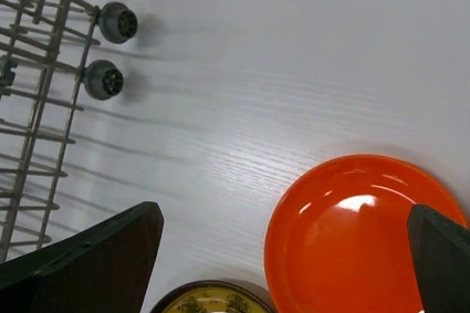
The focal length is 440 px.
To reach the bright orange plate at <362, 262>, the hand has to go right.
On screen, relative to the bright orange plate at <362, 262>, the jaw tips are higher.
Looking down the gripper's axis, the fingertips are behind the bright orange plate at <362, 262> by 6.7 cm.
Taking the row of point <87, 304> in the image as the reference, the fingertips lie above it.
